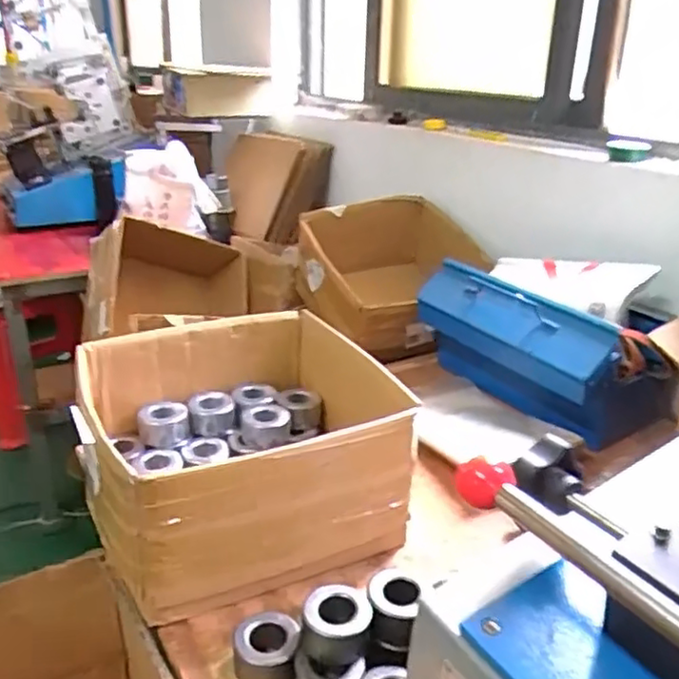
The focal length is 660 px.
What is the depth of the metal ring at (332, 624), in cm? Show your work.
Endpoints: (340, 584), (340, 673)
True size ≈ 8.1 cm
Apparent size = 673 - 584 = 89 px
Distance from the camera = focal length × true size / apparent size = 660 × 8.1 / 89 = 60.1 cm
